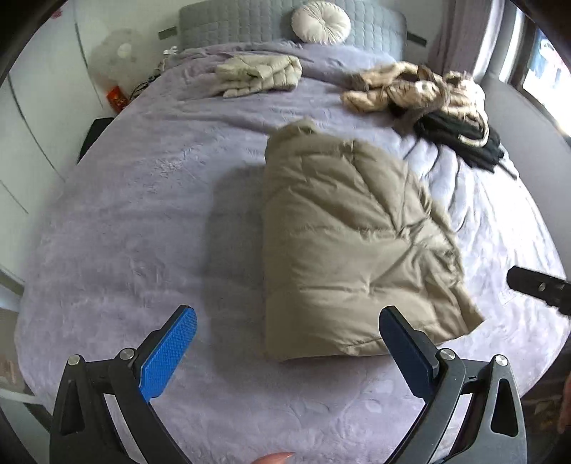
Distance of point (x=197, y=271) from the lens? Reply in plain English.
That's 14 in.

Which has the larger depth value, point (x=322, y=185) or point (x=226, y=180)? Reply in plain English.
Point (x=226, y=180), by depth.

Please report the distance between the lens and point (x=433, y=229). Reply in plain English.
Close to 10 in.

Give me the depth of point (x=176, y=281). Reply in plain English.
13 in from the camera.

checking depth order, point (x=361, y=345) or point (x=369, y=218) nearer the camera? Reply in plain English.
Point (x=361, y=345) is the nearer one.

